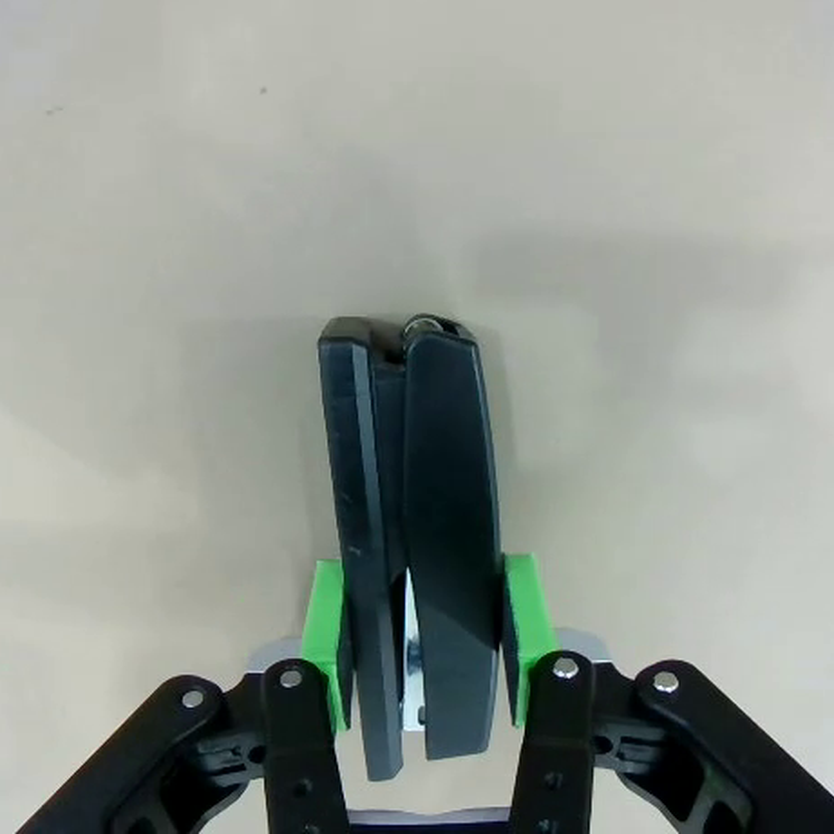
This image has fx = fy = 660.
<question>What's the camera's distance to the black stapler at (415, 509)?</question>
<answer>Its depth is about 13.1 centimeters.</answer>
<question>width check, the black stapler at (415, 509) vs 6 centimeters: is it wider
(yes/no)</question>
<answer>no</answer>
